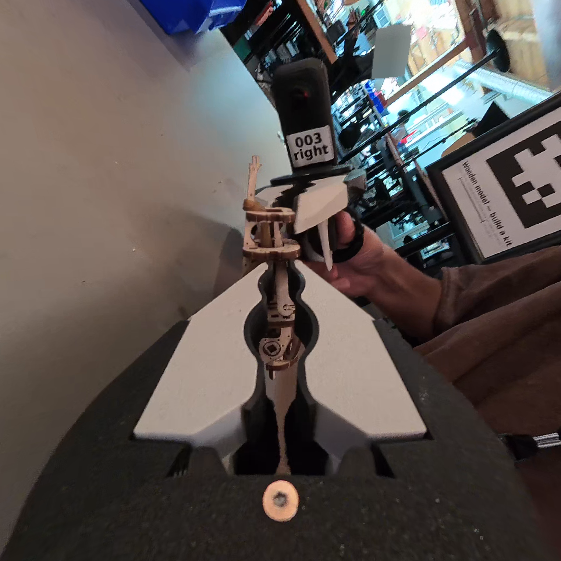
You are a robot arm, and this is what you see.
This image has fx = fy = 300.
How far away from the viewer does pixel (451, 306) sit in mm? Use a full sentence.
Pixel (451, 306) lies at roughly 372 millimeters from the camera.
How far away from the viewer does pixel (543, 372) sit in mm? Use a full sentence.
Pixel (543, 372) lies at roughly 252 millimeters from the camera.
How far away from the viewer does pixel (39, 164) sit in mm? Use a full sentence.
Pixel (39, 164) lies at roughly 157 millimeters from the camera.
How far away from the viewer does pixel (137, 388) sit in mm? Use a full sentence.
Pixel (137, 388) lies at roughly 73 millimeters from the camera.
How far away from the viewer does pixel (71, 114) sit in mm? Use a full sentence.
Pixel (71, 114) lies at roughly 188 millimeters from the camera.
